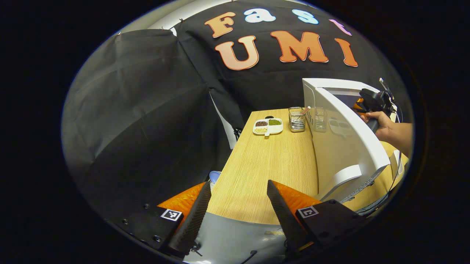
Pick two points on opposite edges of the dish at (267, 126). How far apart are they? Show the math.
Real span ≈ 18.0 cm
Opposite edges: (252, 130), (283, 124)
Span in the image = √((283 − 252)² + (130 − 124)²) = 32 px
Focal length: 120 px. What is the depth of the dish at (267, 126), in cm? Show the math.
Depth = focal length × real span / span in the image = 120 × 18.0 / 32 = 67.5 cm
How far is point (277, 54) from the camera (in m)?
0.586
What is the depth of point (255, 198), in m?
0.307
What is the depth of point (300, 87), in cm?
70.1
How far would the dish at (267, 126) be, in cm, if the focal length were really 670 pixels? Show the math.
Depth = focal length × real span / span in the image = 670 × 18.0 / 32 = 376.9 cm
